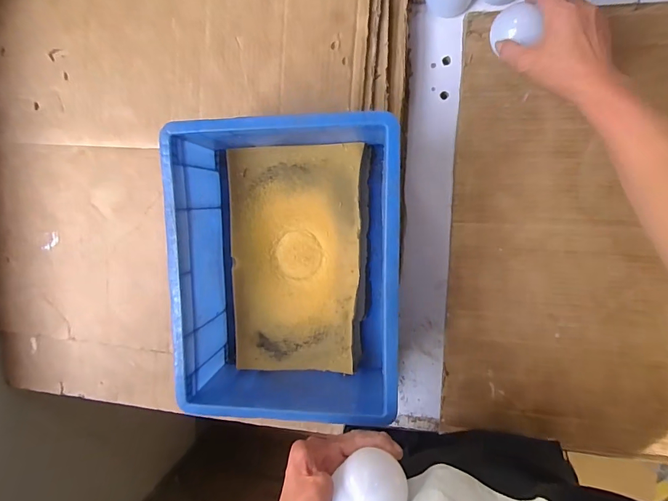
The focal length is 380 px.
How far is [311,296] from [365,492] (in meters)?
0.239

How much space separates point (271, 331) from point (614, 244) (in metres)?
0.483

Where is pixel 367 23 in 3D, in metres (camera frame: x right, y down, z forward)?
(0.042, -0.295, 0.497)

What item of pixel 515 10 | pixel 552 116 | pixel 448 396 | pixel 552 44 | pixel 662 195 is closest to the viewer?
pixel 662 195

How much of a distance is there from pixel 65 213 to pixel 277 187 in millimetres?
365

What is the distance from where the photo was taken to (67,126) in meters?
0.577

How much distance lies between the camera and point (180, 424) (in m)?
1.165

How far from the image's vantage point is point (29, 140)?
23.15 inches

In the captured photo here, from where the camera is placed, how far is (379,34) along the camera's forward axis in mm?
504

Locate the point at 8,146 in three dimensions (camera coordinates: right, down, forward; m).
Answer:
(-0.519, -0.166, 0.600)

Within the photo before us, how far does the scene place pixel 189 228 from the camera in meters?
0.451

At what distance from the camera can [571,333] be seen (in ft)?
1.810

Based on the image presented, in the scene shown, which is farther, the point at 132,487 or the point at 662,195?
the point at 132,487

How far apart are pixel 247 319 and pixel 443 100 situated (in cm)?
41.8

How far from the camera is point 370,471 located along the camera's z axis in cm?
35.1

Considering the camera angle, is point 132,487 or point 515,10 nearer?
point 515,10

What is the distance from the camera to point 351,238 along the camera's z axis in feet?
1.599

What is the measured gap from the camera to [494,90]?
52.2 centimetres

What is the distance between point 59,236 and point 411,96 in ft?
1.940

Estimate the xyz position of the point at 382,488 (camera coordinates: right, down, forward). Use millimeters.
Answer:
(43, 215, 346)

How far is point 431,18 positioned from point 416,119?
0.463ft

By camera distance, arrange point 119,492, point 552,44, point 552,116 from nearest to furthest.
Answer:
point 552,44
point 552,116
point 119,492

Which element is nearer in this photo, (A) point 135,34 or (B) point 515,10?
(B) point 515,10
